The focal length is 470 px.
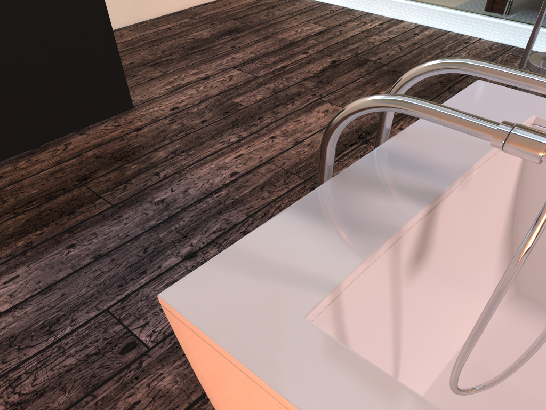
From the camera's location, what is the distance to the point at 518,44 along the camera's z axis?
2893 millimetres

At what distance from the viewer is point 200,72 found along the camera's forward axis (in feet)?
8.81

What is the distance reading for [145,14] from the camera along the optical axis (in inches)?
134

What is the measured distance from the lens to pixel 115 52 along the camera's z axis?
7.04 ft

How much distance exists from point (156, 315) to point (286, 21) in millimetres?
2655

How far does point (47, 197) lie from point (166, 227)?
519mm

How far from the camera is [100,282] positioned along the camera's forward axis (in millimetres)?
1470

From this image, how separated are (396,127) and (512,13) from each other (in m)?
1.39

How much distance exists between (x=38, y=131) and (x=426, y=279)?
1.89 metres

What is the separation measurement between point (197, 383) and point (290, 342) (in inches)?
32.0

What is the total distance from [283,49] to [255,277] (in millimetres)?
2646

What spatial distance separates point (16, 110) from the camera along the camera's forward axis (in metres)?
1.94

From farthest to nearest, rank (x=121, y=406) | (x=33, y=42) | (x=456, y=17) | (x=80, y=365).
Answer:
(x=456, y=17) → (x=33, y=42) → (x=80, y=365) → (x=121, y=406)

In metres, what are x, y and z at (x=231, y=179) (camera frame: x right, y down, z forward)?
(-0.17, -0.18, 1.87)

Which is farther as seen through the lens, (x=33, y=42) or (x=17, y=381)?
(x=33, y=42)

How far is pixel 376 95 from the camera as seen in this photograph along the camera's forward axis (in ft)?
1.91

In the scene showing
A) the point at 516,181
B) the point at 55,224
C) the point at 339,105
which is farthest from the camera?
the point at 339,105

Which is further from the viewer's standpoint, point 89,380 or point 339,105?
point 339,105

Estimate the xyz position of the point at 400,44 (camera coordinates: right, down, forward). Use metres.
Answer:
(0.80, -1.13, 2.98)

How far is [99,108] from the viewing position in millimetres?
2220

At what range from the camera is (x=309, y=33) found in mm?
3159

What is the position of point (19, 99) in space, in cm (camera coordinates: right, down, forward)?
(-104, -51, 193)

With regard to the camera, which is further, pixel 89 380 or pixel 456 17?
pixel 456 17
